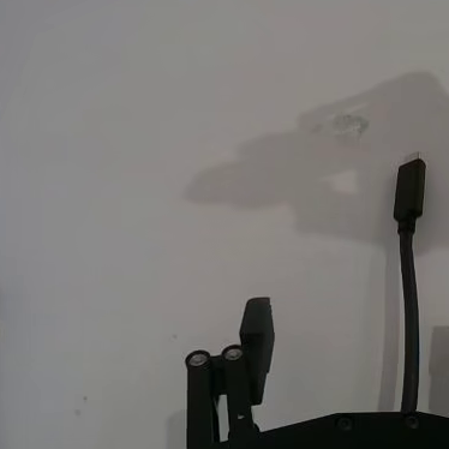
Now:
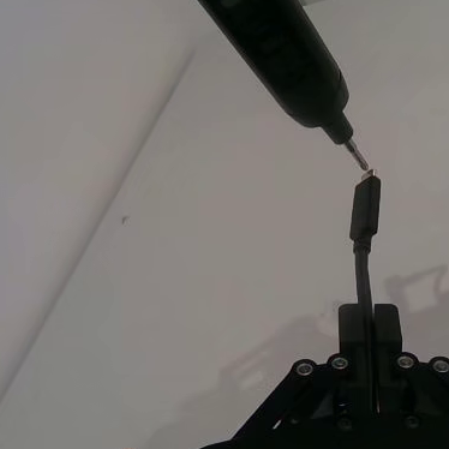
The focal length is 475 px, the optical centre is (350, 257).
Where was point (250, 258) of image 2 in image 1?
[236, 43]
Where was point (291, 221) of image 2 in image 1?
[299, 12]
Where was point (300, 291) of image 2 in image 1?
[302, 95]
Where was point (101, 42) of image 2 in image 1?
out of view
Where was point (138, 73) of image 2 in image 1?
out of view
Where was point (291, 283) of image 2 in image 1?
[289, 84]
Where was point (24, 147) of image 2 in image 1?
out of view
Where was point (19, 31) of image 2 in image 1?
out of view
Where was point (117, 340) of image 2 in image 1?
[25, 106]
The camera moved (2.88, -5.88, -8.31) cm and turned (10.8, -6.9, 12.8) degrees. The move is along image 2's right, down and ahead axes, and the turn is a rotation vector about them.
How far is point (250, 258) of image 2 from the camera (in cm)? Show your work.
In image 1: (236, 43)
Lens distortion: small
Without the rotation = (236, 43) rotated by (-10.8, 6.9, -12.8) degrees = (268, 168)
Shift in y = 168 − 258 = -90 px
Pixels from centre = 168 − 257 = -89 px
Depth = (focal length × move down − pixels from centre × move ahead) ÷ shift = (475 × (-5.88) − (-89) × (-8.31)) ÷ (-90) = (-2793 − 739.59) ÷ (-90) = -3532.59 ÷ (-90) = 39.3 cm
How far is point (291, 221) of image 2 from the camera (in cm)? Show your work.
In image 1: (299, 12)
Lens distortion: small
Without the rotation = (299, 12) rotated by (-10.8, 6.9, -12.8) degrees = (319, 127)
Shift in y = 127 − 221 = -94 px
Pixels from centre = 127 − 257 = -130 px
Depth = (focal length × move down − pixels from centre × move ahead) ÷ shift = (475 × (-5.88) − (-130) × (-8.31)) ÷ (-94) = (-2793 − 1080.3) ÷ (-94) = -3873.3 ÷ (-94) = 41.2 cm
